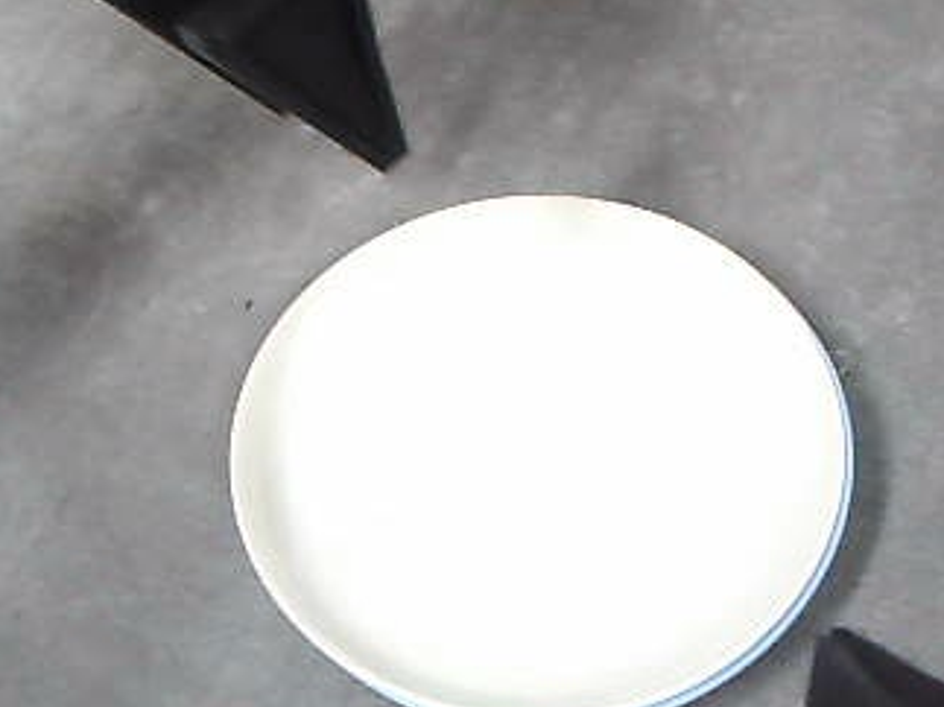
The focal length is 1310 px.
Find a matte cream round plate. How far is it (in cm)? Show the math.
Location: (545, 436)
Opposite edges: (232, 464), (849, 464)
Size in the image = 849 - 232 = 617 px
True size ≈ 20.8 cm
Depth = focal length · true size / size in the image = 1310 · 20.8 / 617 = 44.2 cm
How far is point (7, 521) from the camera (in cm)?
51.0
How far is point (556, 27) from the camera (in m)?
0.58
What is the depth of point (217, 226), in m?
0.56
